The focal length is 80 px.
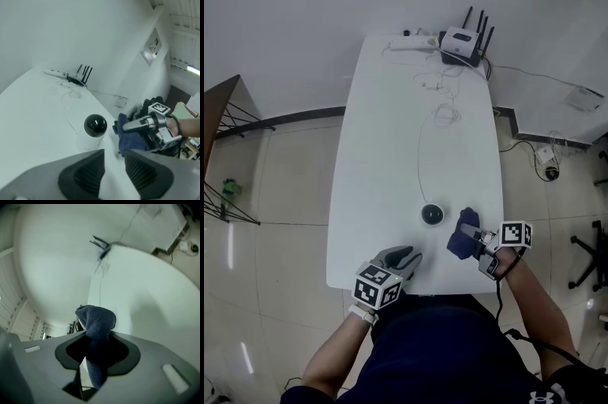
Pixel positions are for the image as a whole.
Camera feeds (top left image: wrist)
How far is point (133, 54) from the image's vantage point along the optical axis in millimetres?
1057

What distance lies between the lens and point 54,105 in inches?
13.83

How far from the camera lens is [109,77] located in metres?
1.25

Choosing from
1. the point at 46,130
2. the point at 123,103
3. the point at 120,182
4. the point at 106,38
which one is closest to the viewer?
the point at 120,182

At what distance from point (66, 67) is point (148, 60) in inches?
51.11

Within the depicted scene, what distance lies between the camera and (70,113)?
1.156ft

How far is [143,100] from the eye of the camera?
192.4 centimetres

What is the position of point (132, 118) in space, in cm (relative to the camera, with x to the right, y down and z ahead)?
(86.6, 48.3, 195.5)

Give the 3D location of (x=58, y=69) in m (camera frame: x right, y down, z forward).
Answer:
(-0.484, -0.364, 0.889)

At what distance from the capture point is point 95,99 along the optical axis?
68.0 cm

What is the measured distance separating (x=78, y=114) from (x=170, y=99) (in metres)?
4.38

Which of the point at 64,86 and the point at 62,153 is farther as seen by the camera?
the point at 64,86

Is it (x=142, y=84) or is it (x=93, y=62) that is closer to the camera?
(x=93, y=62)

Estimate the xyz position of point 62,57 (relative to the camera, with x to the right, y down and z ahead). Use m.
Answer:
(-0.431, -0.485, 0.848)

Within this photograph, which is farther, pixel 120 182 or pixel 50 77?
pixel 50 77

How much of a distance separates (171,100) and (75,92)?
14.145ft

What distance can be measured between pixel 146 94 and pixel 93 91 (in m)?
1.51

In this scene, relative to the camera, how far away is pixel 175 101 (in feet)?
9.18

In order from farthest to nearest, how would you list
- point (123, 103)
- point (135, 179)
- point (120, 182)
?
point (123, 103) → point (120, 182) → point (135, 179)

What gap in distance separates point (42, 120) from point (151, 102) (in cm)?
183.0

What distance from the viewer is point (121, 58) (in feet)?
3.83

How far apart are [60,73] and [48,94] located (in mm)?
518

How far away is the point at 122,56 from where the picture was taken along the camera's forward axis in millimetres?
1169
